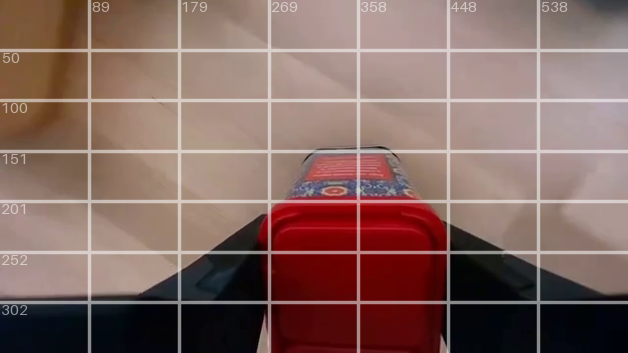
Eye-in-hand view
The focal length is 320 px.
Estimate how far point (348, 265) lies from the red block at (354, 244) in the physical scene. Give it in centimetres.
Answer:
0.6 cm
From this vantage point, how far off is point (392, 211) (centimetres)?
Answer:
7.7 cm
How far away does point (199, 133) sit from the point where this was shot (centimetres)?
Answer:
18.4 cm
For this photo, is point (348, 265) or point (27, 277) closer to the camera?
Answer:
point (348, 265)
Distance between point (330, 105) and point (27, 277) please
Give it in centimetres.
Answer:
24.1 cm
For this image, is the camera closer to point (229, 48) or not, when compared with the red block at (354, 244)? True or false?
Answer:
false
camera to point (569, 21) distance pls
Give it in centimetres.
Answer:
14.6 cm
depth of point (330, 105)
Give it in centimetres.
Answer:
17.0 cm
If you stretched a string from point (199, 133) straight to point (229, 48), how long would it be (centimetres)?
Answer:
5.1 cm
